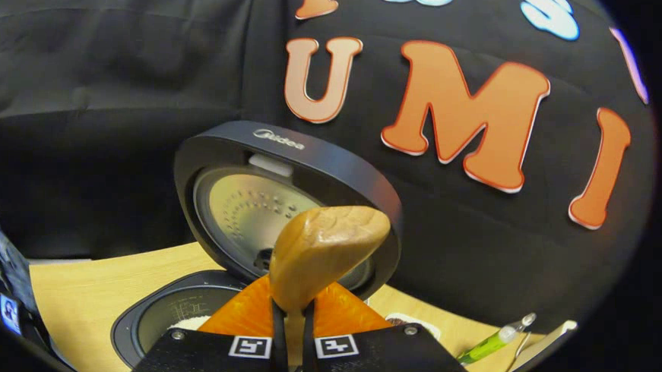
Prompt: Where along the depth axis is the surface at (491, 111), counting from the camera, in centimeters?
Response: About 42.7 cm.

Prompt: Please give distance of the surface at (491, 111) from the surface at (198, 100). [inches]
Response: About 36.6 in.

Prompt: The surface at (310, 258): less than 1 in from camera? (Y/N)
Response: N.

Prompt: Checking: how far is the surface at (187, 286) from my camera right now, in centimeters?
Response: About 25.3 cm.

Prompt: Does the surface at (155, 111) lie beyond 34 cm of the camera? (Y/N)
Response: Y.

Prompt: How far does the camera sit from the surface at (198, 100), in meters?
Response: About 0.758 m.

